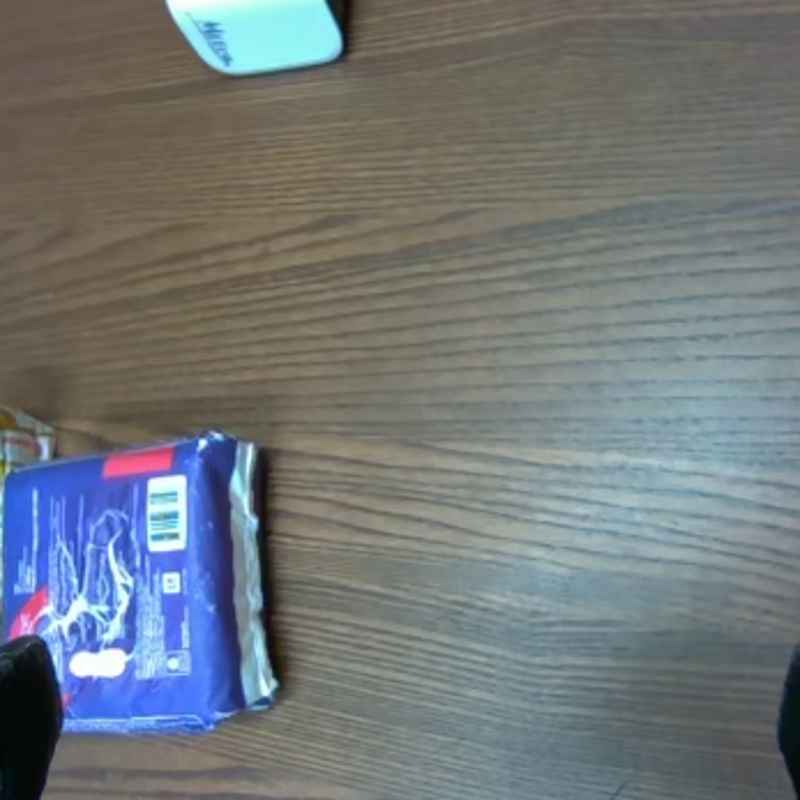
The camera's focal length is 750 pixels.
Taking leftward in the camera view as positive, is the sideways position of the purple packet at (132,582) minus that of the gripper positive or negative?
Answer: Positive.
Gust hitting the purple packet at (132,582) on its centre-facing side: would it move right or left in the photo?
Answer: Left.
